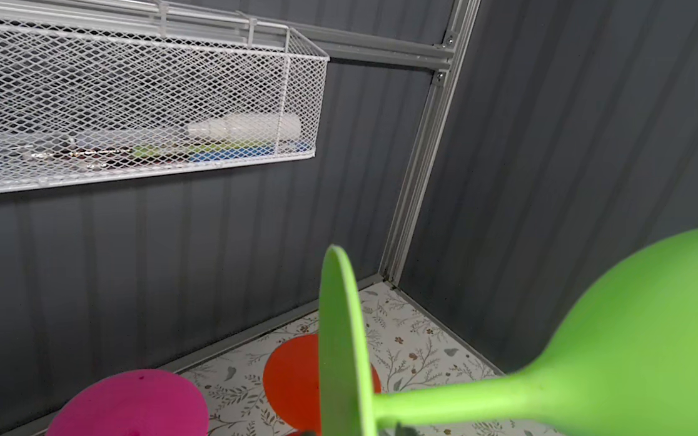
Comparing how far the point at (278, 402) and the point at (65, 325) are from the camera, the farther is the point at (65, 325).
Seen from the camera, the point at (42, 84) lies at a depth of 29.3 cm.
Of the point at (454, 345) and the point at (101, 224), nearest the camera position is the point at (101, 224).
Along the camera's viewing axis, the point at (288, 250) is 73.6 cm out.
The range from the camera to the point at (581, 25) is 62.4 cm.
